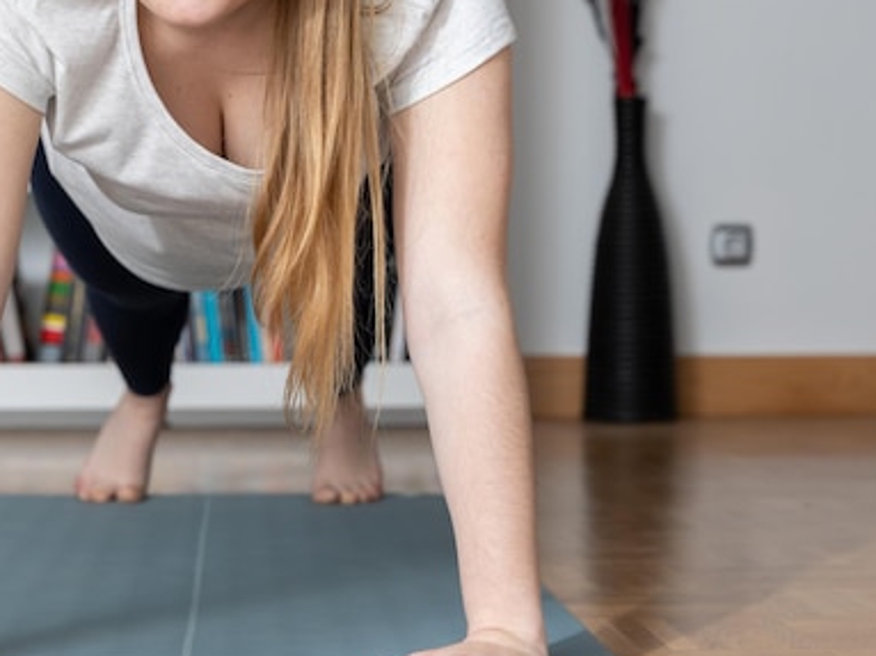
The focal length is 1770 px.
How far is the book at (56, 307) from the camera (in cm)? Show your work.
Edges: (61, 256), (45, 363)
True span ~ 20.9 cm
Apparent span = sqrt((61 - 45)**2 + (363 - 256)**2) = 108 px
Distance from the camera = focal length * true span / apparent span = 1770 * 20.9 / 108 = 342.5 cm
